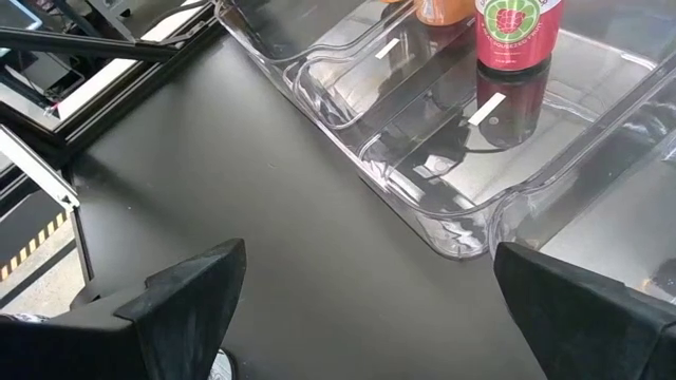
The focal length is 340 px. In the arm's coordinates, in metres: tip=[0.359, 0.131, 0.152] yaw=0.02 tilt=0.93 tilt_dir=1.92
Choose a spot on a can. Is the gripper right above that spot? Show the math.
Can: at (518, 22)
Where the gripper would land: (447, 319)
Gap right in the picture: about 0.090 m
Gap up in the picture: about 0.202 m
Picture right, in the arm's axes = (cos(yaw), sin(yaw)) = (cos(0.02), sin(0.02)) = (1.000, 0.020)
Picture up, in the arm's axes = (-sin(yaw), cos(yaw)) = (-0.020, 1.000)
Move = gap right * picture right + gap up * picture up = 0.090 * (1.000, 0.020) + 0.202 * (-0.020, 1.000) = (0.086, 0.204) m
Target = tip + move = (0.359, 0.131) + (0.086, 0.204) = (0.445, 0.335) m
Distance to move = sqrt(0.086^2 + 0.204^2) = 0.221 m
Lined up (within 0.02 m)? 0.221 >= 0.02, so no
